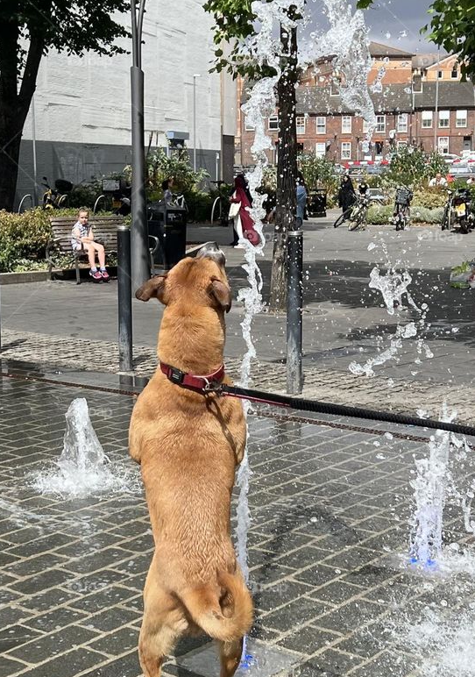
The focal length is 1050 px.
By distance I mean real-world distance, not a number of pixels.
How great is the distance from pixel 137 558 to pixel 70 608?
0.67 meters

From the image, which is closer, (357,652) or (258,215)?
(357,652)

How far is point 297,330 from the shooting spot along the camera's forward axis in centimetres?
891

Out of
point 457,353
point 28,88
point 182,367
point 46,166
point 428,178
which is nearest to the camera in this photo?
point 182,367

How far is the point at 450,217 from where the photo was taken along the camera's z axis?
35.3 metres

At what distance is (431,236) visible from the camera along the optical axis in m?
32.0

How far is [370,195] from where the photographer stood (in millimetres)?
42688

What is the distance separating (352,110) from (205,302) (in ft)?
35.6

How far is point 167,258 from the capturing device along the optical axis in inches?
796

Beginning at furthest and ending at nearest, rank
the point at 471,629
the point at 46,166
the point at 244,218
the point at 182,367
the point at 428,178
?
the point at 428,178
the point at 46,166
the point at 244,218
the point at 471,629
the point at 182,367

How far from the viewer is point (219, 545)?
3.42 meters

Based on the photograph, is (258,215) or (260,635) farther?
(258,215)

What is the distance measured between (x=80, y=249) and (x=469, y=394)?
11.1m

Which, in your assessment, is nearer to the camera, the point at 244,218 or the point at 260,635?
the point at 260,635

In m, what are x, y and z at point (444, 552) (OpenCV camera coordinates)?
(1.06, 1.10, 5.37)

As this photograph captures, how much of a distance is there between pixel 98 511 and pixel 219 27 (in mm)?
9280

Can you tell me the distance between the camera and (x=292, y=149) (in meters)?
13.0

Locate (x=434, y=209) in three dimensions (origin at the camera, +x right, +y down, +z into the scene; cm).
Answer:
(719, -472, 3850)

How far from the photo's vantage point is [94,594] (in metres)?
4.81

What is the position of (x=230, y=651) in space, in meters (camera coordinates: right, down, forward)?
(-0.02, 0.98, 3.26)

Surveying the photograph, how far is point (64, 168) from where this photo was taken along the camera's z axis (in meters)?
33.9

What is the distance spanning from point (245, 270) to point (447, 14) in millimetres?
10969

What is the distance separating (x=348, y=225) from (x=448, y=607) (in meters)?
32.4
